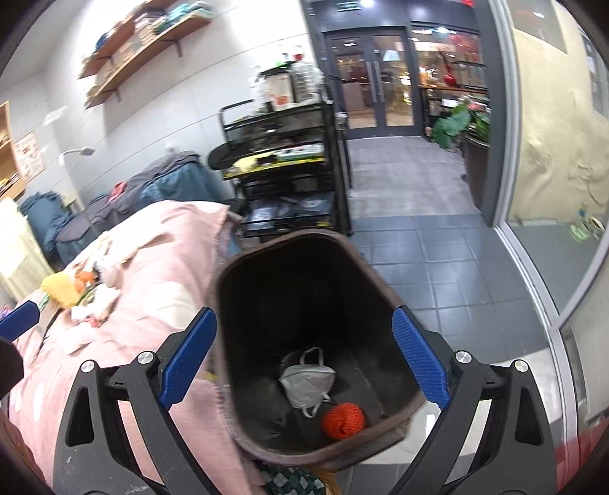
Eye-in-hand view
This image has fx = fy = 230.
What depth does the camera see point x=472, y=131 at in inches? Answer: 52.7 in.
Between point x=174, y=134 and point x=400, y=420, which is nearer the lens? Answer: Point x=400, y=420.
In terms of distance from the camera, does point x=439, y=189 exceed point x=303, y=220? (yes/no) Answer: Yes.
